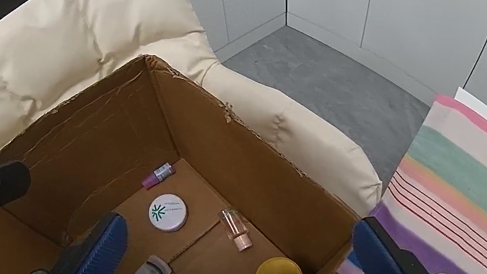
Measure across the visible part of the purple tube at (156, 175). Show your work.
True span ≈ 6.0 cm
Opposite edges: (142, 186), (173, 165)
Apparent span = √((173 - 142)² + (186 - 165)²) = 37 px
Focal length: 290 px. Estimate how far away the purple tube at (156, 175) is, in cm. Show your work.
Depth = focal length × true span / apparent span = 290 × 6.0 / 37 = 47.0 cm
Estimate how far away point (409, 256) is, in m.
0.078
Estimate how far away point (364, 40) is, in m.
1.097
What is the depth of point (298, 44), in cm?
130.2
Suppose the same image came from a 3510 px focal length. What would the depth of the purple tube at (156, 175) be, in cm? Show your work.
Depth = focal length × true span / apparent span = 3510 × 6.0 / 37 = 569.2 cm
